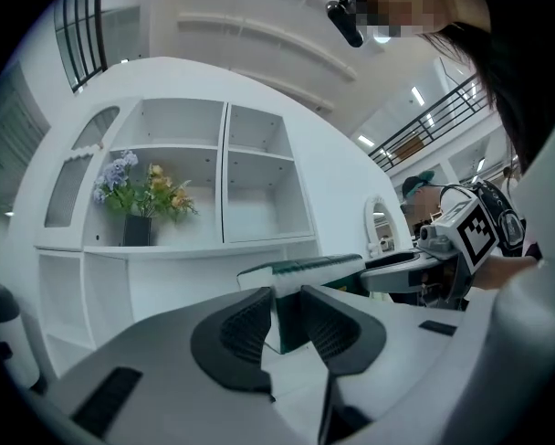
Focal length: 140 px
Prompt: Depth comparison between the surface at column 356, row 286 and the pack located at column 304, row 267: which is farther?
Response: The surface at column 356, row 286.

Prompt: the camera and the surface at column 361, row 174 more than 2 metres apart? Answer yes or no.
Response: No.

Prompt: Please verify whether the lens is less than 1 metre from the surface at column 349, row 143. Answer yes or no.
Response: No.

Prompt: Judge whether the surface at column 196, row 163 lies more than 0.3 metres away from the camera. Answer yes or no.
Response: Yes.

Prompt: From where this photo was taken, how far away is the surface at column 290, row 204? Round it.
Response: 0.56 metres.

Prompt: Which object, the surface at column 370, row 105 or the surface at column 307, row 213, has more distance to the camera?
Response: The surface at column 370, row 105.

